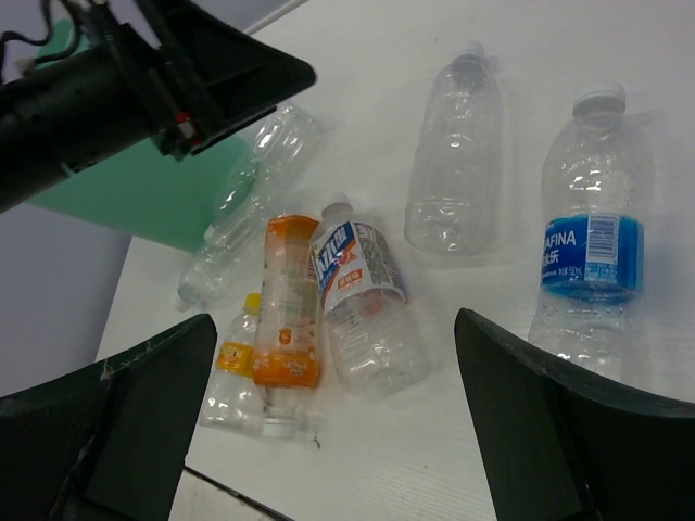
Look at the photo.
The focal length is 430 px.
Question: For this photo, is the spot at pixel (52, 338) or the spot at pixel (294, 130) closer to the camera?
Answer: the spot at pixel (294, 130)

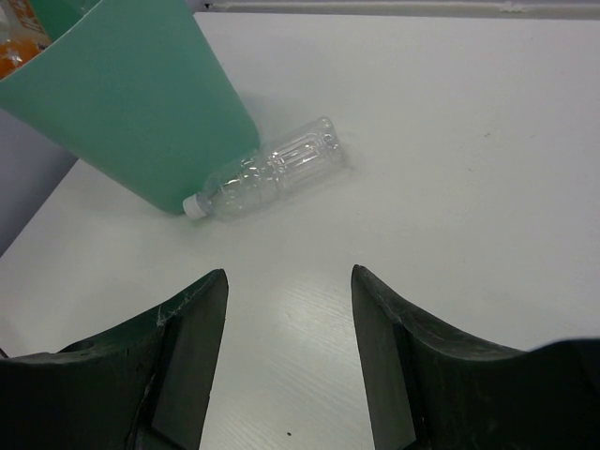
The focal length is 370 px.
Question: For this photo, is the spot at pixel (57, 255) or the spot at pixel (97, 164) closer to the camera?
Answer: the spot at pixel (97, 164)

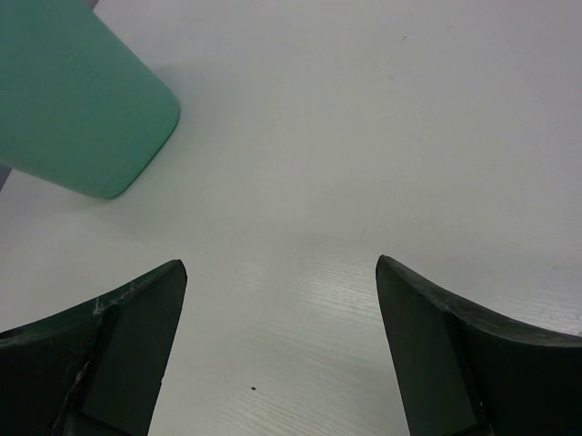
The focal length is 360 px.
Question: For this photo, is the spot at pixel (447, 172) or the spot at pixel (353, 114) closer to the camera?
Answer: the spot at pixel (447, 172)

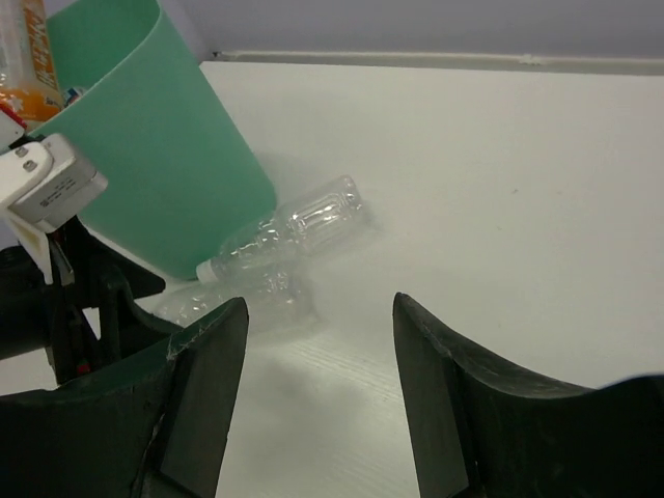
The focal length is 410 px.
Question: For this photo, is the spot at pixel (132, 164) or the spot at pixel (459, 233) closer to the camera?
Answer: the spot at pixel (132, 164)

